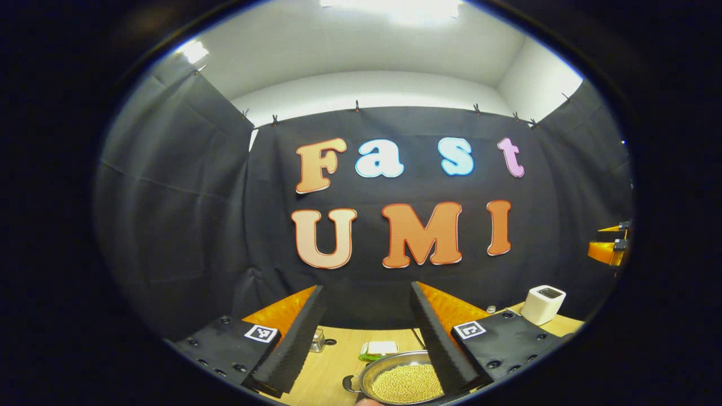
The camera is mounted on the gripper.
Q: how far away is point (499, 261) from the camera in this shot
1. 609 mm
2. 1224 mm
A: 1
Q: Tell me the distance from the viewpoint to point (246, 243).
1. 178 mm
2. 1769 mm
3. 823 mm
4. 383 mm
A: 3
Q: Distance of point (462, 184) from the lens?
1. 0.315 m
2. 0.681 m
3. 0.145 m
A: 2
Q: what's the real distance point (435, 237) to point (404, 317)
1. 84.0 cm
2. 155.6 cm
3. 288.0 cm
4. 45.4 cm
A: 4
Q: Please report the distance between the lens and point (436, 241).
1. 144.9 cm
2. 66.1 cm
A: 2
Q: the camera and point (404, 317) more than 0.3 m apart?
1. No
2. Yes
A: 2
